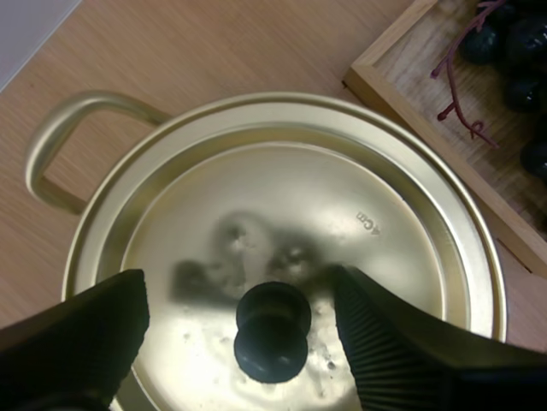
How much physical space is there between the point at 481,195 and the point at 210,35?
7.06 inches

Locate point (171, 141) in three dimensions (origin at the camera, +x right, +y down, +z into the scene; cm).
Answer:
(-4.2, -2.4, 12.8)

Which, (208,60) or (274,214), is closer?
(274,214)

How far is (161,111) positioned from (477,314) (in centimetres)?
19.5

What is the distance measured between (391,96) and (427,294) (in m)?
0.101

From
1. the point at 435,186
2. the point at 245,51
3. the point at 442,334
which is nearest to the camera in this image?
the point at 442,334

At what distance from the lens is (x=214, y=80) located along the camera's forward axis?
0.662ft

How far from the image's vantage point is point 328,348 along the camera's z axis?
0.129 meters

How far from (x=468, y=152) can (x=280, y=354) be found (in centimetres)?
15.7

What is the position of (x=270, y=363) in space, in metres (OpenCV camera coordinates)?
(-0.003, 0.048, 0.100)

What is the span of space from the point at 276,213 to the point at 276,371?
55 mm

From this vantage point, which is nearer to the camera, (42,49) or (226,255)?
(226,255)

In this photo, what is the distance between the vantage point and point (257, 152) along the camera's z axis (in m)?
0.131

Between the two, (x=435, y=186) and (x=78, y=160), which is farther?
(x=78, y=160)

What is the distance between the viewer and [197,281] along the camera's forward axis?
0.432 feet

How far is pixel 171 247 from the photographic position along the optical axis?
13.3cm

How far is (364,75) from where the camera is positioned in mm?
173

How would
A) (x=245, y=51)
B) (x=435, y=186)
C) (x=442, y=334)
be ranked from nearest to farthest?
1. (x=442, y=334)
2. (x=435, y=186)
3. (x=245, y=51)

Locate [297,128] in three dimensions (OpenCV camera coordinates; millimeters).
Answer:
(7, -29, 126)

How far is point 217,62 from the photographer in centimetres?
20.1

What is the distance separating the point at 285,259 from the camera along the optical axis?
5.08 inches

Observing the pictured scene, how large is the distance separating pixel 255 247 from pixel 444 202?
7.4 centimetres

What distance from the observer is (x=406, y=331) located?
68 mm
